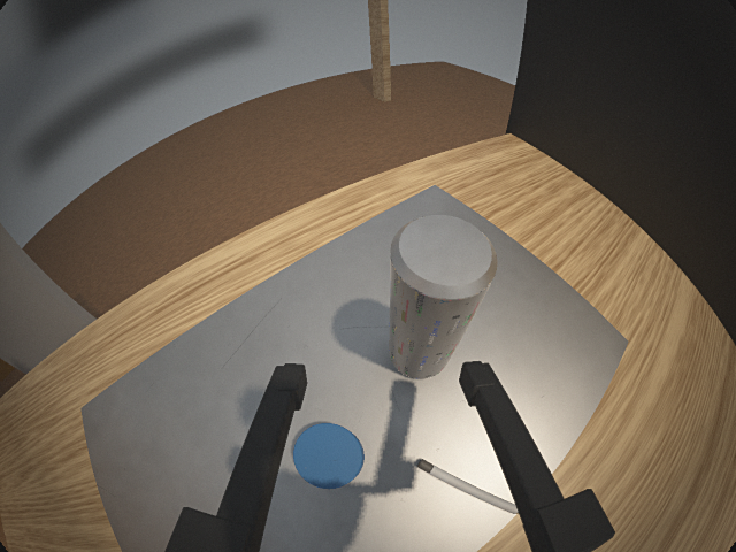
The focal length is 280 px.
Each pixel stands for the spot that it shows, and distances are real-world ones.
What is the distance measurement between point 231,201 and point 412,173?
70.31 inches

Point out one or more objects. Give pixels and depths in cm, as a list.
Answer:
- cylinder (328, 455): 17.0 cm
- can (435, 290): 11.7 cm
- pen (467, 487): 15.8 cm

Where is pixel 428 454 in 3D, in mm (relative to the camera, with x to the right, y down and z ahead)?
(46, 137, 183)

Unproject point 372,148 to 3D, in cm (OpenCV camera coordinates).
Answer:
(3.2, -100.8, 208.5)

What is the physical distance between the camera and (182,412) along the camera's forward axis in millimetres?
205

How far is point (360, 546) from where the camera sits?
0.461 feet

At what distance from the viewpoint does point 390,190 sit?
37.5cm

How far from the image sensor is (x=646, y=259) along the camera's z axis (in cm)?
27.9

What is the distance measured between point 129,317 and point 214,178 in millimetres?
2204

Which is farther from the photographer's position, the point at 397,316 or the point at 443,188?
the point at 443,188

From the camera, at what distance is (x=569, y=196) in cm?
36.2

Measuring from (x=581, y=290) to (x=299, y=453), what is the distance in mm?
328

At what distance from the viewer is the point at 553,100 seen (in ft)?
1.182

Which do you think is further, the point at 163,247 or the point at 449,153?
the point at 163,247

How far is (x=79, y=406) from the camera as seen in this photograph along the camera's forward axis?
19.4cm

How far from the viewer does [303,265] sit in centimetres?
30.2

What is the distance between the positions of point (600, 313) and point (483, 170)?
27.4cm

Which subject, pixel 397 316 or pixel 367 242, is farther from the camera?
pixel 367 242
